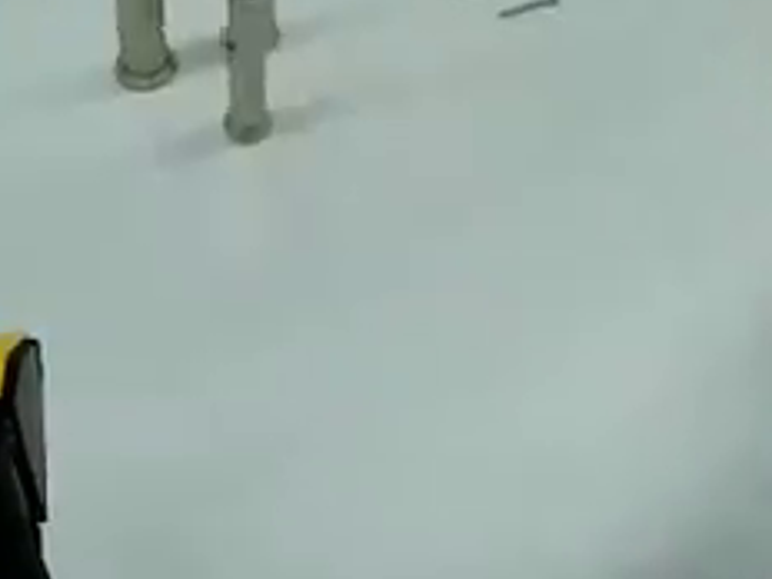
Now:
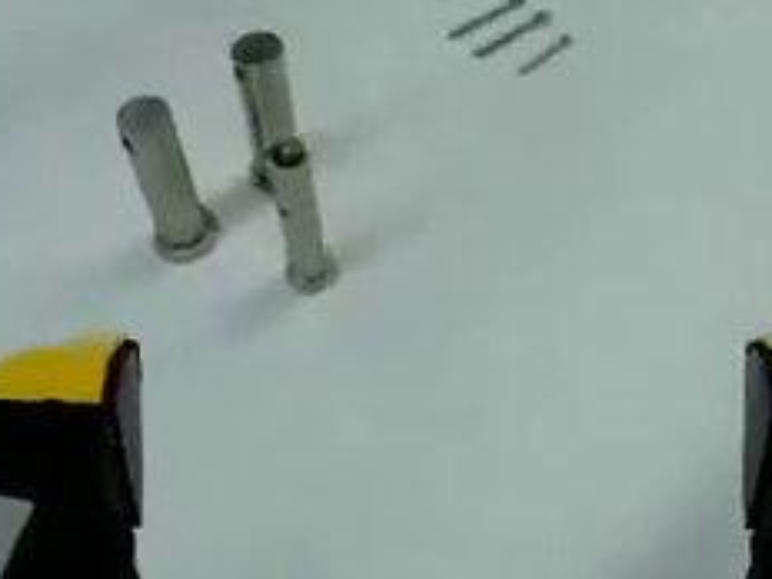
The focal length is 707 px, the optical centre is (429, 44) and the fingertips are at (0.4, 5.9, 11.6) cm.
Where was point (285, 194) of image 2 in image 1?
[236, 28]
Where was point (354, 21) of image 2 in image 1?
out of view
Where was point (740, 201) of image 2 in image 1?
[687, 177]
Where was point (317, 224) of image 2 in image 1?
[262, 78]
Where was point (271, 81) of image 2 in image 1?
out of view
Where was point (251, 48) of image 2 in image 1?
out of view
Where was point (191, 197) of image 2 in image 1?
[159, 30]
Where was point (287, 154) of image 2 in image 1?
out of view
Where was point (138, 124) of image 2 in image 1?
out of view
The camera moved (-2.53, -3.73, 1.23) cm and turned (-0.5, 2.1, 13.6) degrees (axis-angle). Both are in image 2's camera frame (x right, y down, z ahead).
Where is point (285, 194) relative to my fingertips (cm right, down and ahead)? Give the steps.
Match in image 1: (236, 28)
Lens distortion: small
Without the rotation = (236, 28) rotated by (0.5, -2.1, -13.6) degrees = (209, 71)
Disparity in y = 71 - 194 = -123 px
Pixels from centre = 71 - 44 = 27 px
Depth = (focal length * move down - pixels from centre * move ahead) / disparity = (707 * (-3.73) - 27 * 1.23) / (-123) = (-2637.11 - 33.21) / (-123) = -2670.32 / (-123) = 21.7 cm
Right of the camera ~ -4.6 cm
Down from the camera ~ 4.7 cm
Offset = (right, down, depth) - fingertips = (-4.6, 4.7, 21.7) - (0.4, 5.9, 11.6) = (-5.0, -1.2, 10.1) cm
If I closed now, would that point be between the fingertips? no
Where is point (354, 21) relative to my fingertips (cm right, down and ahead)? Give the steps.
Match in image 1: out of view, so can't triangulate
Estimated depth ~ 36.7 cm
Right of the camera = (x - centre x) * depth / focal length = (354 - 429) * 36.7 / 707 = -3.9 cm
Down from the camera = (y - centre y) * depth / focal length = (21 - 44) * 36.7 / 707 = -1.2 cm
Offset = (right, down, depth) - fingertips = (-3.9, -1.2, 36.7) - (0.4, 5.9, 11.6) = (-4.3, -7.1, 25.1) cm
If I closed now, would that point be between the fingertips? no
